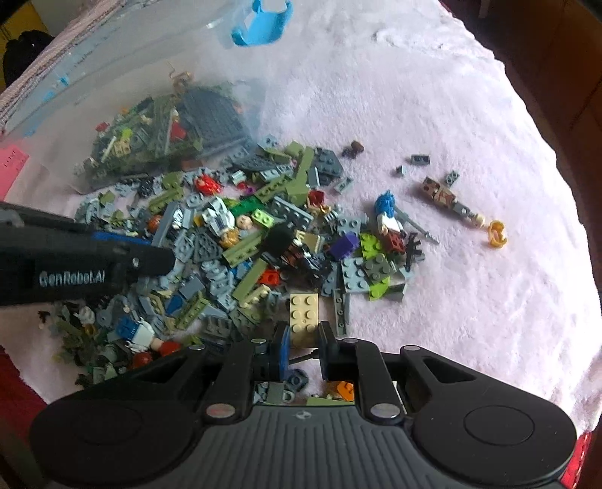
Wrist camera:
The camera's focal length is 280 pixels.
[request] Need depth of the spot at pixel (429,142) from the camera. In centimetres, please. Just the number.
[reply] 22.5
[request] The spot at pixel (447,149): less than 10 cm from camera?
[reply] No
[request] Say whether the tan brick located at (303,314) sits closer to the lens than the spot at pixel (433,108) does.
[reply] Yes
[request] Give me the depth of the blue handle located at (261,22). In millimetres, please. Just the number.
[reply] 150
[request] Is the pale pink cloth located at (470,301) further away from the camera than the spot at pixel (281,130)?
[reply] No
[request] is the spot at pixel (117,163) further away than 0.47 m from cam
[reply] No
